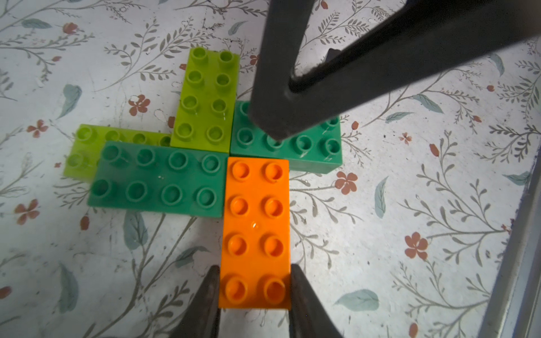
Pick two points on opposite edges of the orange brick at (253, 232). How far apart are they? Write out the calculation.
Real size ~ 3.0 cm
Edge pixels: (223, 232), (289, 233)
Size in the image = sqrt((289 - 223)**2 + (233 - 232)**2) = 66 px
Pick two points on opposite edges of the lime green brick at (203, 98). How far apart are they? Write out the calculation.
Real size ~ 2.8 cm
Edge pixels: (180, 96), (234, 103)
Size in the image = sqrt((234 - 180)**2 + (103 - 96)**2) = 54 px
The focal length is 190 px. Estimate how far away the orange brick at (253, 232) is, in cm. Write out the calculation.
Distance from the camera = focal length * real size / size in the image = 190 * 3.0 / 66 = 8.6 cm
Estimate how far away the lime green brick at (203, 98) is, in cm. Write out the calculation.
Distance from the camera = focal length * real size / size in the image = 190 * 2.8 / 54 = 9.9 cm
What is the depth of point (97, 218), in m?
0.12
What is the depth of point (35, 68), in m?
0.14
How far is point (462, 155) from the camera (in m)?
0.15
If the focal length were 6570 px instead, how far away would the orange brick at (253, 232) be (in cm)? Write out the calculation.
Distance from the camera = focal length * real size / size in the image = 6570 * 3.0 / 66 = 298.6 cm
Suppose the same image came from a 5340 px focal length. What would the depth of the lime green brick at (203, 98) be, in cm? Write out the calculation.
Distance from the camera = focal length * real size / size in the image = 5340 * 2.8 / 54 = 276.9 cm
